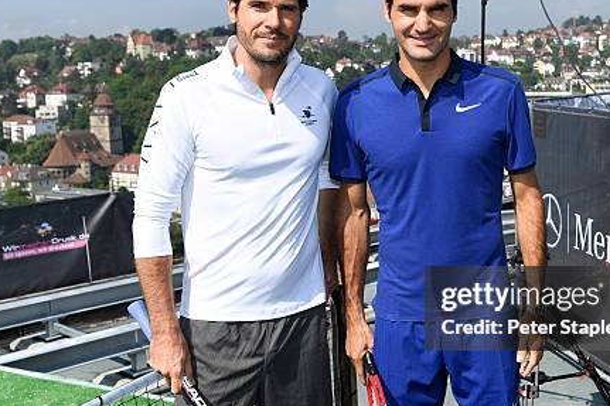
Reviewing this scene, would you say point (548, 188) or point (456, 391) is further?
point (548, 188)

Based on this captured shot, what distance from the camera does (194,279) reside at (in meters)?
2.82

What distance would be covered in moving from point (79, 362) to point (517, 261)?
167 inches

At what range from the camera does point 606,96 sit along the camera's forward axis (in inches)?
497

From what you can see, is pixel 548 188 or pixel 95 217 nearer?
pixel 548 188

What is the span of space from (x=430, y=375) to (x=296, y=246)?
0.65m

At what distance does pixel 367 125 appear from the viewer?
2799mm

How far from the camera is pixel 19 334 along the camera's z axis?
344 inches

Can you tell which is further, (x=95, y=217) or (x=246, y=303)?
(x=95, y=217)

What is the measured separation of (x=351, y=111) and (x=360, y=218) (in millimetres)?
405

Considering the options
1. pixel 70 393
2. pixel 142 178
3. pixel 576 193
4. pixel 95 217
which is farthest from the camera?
pixel 95 217

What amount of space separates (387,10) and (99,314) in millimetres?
7307

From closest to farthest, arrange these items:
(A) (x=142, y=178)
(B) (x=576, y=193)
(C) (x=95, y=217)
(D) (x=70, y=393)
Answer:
(A) (x=142, y=178)
(D) (x=70, y=393)
(B) (x=576, y=193)
(C) (x=95, y=217)

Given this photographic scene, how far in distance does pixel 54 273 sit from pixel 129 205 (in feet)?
3.88

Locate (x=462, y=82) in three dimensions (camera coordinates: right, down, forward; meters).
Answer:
(0.52, -0.40, 2.76)

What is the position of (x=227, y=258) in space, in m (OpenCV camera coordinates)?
(-0.25, 0.18, 2.77)

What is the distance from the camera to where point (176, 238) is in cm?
555

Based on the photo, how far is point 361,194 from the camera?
9.71 ft

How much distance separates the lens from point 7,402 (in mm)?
6126

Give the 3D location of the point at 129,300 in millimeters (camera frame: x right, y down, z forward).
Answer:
(-1916, 1069, 9283)

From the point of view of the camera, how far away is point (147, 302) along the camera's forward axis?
2.74 metres

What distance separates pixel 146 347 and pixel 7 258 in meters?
2.14

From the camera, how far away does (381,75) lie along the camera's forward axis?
2.88 meters
